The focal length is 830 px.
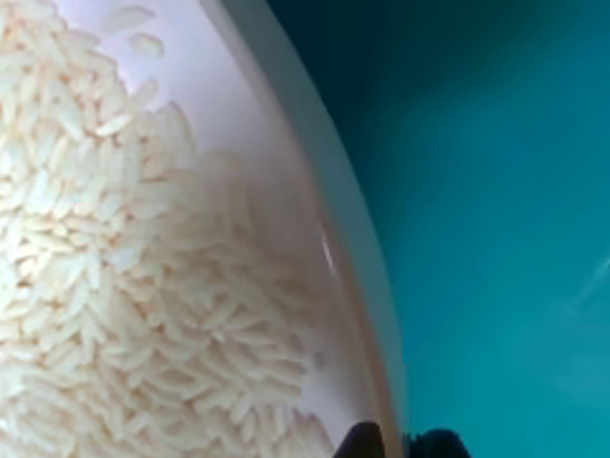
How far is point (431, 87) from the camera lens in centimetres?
12.8

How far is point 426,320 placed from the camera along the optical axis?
14.8 cm

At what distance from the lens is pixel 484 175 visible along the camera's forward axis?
0.433 feet

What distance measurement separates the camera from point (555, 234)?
0.133 meters

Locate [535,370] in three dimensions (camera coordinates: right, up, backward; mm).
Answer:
(42, -26, -147)

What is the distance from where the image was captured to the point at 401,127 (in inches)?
5.21

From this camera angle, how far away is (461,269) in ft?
0.464

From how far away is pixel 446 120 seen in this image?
129 millimetres

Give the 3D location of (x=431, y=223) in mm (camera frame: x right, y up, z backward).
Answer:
(22, 1, -139)

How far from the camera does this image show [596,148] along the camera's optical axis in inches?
4.89

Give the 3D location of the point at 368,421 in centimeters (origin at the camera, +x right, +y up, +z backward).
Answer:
(0.8, -2.3, -9.9)

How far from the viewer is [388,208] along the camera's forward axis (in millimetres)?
140
